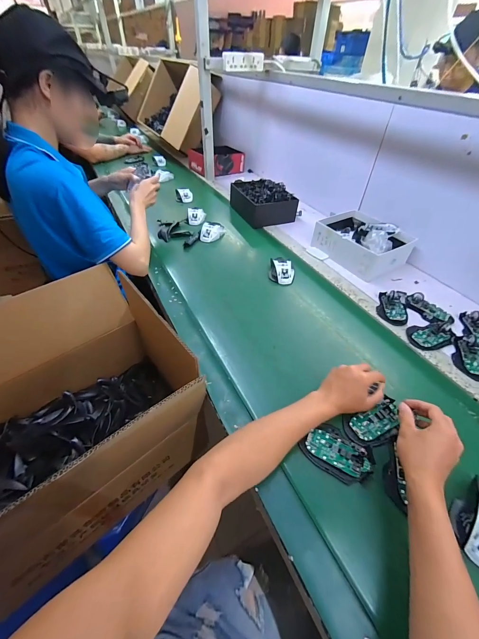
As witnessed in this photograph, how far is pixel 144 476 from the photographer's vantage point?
0.566m

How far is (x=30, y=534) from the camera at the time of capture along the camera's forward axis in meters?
0.398

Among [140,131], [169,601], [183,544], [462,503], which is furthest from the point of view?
[140,131]

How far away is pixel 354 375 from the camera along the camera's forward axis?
458 millimetres

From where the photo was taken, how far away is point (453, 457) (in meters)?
0.356

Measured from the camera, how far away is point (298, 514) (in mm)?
383

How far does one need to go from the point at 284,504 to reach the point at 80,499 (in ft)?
1.131

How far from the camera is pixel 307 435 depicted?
446 mm

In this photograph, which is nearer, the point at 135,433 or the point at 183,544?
the point at 183,544

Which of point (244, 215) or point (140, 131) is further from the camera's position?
point (140, 131)

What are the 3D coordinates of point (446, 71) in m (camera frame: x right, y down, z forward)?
(1.067, -1.274, 1.370)

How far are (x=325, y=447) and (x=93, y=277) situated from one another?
65.6cm

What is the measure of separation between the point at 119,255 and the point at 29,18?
45.9cm

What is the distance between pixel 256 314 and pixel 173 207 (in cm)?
65.7

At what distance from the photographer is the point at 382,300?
70.3 cm

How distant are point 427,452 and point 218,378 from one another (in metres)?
0.341

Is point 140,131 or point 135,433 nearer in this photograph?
point 135,433

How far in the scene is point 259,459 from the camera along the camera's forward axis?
401 millimetres

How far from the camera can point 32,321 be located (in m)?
0.622

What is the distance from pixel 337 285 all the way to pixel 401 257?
0.223 metres

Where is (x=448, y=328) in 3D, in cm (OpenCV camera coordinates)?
(49.4, 2.1, 62.8)

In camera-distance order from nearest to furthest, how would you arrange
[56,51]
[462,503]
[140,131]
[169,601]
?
[169,601] < [462,503] < [56,51] < [140,131]

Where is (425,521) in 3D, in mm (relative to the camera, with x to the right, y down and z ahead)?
(220, 238, 315)
